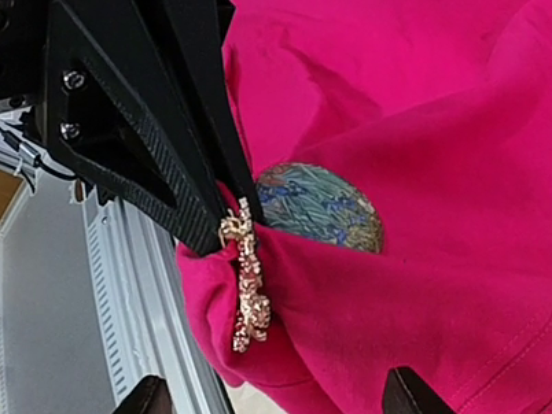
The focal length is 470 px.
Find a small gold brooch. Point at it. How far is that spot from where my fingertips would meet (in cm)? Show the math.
Where the fingertips would meet: at (272, 392), depth ≈ 9.3 cm
Small gold brooch: at (253, 318), depth ≈ 10.5 cm
Forward = object depth - fingertip depth = 10.5 - 9.3 = 1.2 cm
Right of the fingertips ≈ -0.4 cm
Down from the fingertips ≈ -1.4 cm
Total distance = √(forward² + right² + down²) = √(1.2² + (-0.4)² + (-1.4)²) = 1.9 cm
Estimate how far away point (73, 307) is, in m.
0.541
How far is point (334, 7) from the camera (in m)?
0.412
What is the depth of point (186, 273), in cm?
11.9
